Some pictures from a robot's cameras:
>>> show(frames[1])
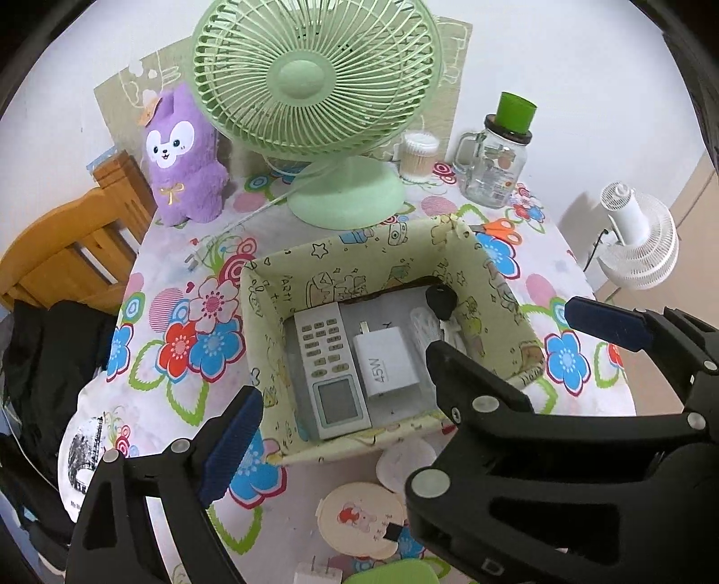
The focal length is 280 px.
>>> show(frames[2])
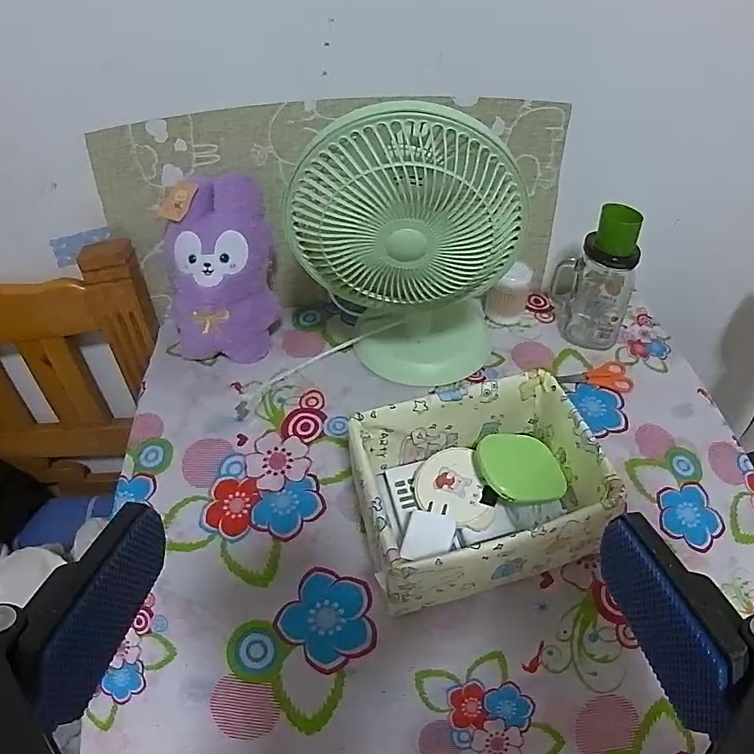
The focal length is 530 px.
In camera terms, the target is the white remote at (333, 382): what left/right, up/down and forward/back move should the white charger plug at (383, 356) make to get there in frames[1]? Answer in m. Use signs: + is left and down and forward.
(0.043, 0.022, -0.006)
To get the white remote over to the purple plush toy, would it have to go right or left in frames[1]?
left
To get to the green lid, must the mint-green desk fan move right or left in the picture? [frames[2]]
right
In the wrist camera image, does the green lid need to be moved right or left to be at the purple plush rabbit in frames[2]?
left
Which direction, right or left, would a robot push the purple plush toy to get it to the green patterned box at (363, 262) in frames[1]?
right
